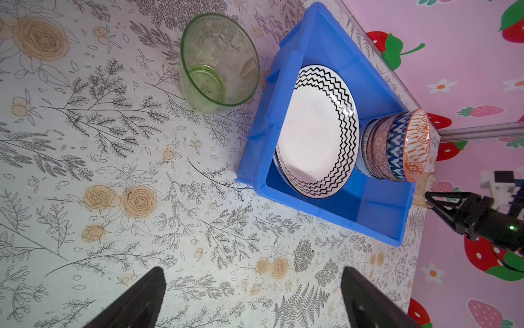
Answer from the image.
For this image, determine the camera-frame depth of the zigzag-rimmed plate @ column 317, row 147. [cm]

35

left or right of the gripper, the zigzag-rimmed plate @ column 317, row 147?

right

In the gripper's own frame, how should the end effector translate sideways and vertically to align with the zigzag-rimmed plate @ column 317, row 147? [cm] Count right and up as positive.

13, -3

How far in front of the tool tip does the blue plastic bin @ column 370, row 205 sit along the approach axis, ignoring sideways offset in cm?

29

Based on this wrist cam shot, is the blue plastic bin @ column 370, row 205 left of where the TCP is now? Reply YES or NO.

NO

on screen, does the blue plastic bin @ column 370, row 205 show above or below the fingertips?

above

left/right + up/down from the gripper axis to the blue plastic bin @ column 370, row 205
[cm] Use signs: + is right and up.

28, -17

